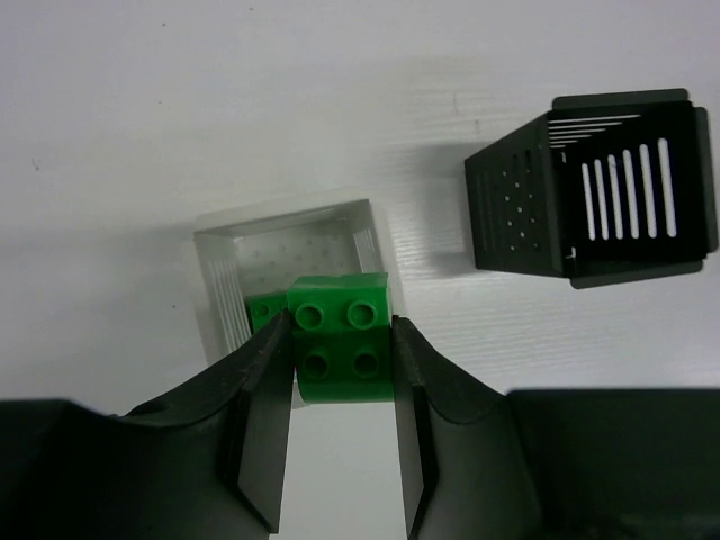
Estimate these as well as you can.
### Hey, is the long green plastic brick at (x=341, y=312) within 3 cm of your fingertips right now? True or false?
True

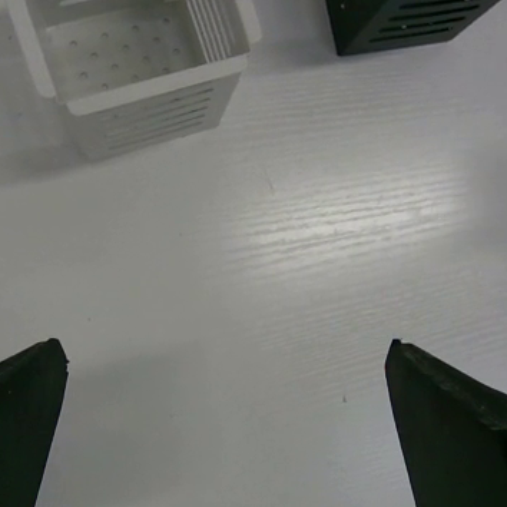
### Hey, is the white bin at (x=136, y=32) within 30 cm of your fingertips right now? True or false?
True

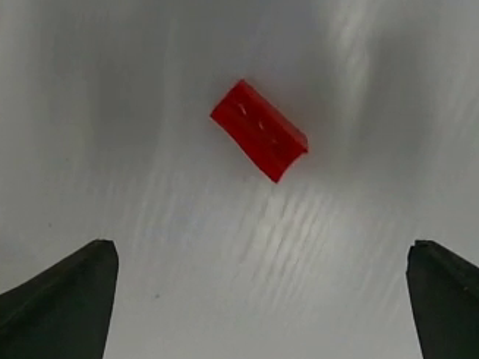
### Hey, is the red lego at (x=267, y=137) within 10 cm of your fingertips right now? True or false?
True

